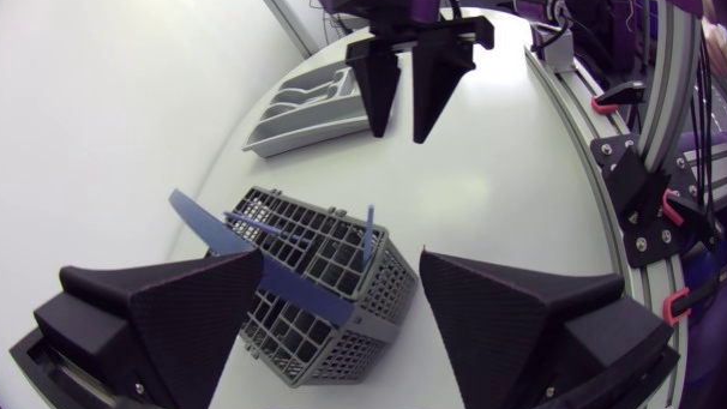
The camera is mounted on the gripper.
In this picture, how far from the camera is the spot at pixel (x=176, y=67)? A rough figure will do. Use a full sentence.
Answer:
Measured from the camera, the spot at pixel (x=176, y=67) is 64 cm away.
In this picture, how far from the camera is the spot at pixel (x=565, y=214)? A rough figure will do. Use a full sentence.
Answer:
Measured from the camera, the spot at pixel (x=565, y=214) is 25 cm away.
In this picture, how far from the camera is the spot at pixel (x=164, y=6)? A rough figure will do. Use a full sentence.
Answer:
Measured from the camera, the spot at pixel (x=164, y=6) is 55 cm away.
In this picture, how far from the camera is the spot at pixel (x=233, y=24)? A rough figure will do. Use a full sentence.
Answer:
Measured from the camera, the spot at pixel (x=233, y=24) is 85 cm away.
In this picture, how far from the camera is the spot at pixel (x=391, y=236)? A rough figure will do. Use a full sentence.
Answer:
Measured from the camera, the spot at pixel (x=391, y=236) is 35 cm away.
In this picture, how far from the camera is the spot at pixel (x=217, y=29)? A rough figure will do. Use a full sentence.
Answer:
Measured from the camera, the spot at pixel (x=217, y=29) is 78 cm away.
